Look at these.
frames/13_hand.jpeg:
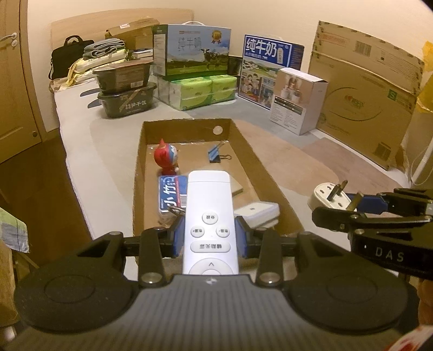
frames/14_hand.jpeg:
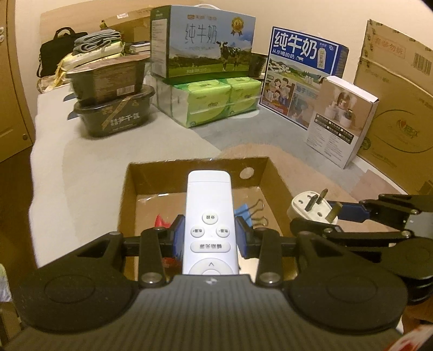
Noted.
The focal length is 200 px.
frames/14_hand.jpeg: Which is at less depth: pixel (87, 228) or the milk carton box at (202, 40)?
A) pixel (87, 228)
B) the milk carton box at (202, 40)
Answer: A
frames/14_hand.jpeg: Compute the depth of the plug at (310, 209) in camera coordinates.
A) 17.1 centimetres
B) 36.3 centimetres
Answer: A
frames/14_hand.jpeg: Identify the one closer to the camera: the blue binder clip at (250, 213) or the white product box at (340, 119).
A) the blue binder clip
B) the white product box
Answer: A
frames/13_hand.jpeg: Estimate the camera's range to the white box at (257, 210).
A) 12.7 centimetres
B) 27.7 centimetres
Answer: B
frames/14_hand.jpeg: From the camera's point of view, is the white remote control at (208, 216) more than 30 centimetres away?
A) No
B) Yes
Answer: A
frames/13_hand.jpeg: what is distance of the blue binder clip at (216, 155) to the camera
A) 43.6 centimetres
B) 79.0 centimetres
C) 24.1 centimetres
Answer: A
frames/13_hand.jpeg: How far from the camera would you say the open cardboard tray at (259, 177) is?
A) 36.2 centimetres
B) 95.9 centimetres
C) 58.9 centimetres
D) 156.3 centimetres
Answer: A
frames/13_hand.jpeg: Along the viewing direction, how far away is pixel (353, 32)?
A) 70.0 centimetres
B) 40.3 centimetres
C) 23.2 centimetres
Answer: B
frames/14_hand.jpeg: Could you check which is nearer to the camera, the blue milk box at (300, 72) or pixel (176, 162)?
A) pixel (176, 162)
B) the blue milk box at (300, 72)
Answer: A
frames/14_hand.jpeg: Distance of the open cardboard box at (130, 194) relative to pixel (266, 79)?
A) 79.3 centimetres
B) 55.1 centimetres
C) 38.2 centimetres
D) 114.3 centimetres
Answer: B
